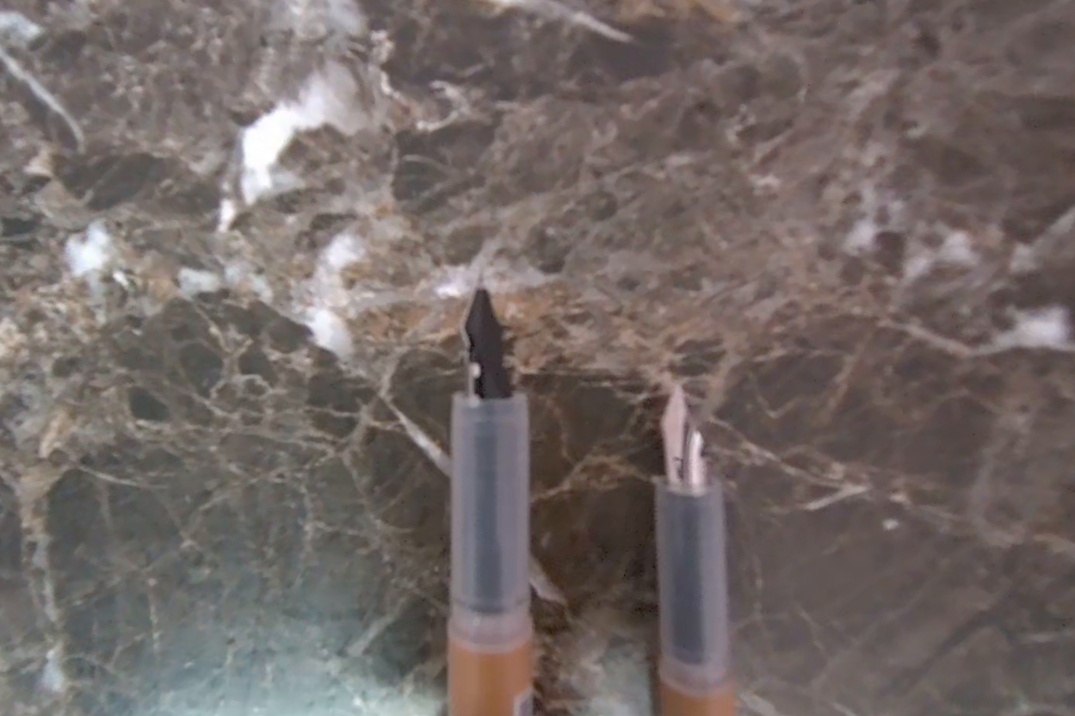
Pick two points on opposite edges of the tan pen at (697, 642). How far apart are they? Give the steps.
True size ≈ 1.0 cm
Edges: (661, 644), (729, 641)
Apparent size = √((729 - 661)² + (644 - 641)²) = 68 px
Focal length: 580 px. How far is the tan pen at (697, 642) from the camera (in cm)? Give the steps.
Depth = focal length × true size / apparent size = 580 × 1.0 / 68 = 8.5 cm
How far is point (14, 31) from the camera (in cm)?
9.8
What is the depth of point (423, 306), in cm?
9.9
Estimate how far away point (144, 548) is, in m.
0.11
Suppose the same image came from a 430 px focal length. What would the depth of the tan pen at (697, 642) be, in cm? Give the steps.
Depth = focal length × true size / apparent size = 430 × 1.0 / 68 = 6.3 cm
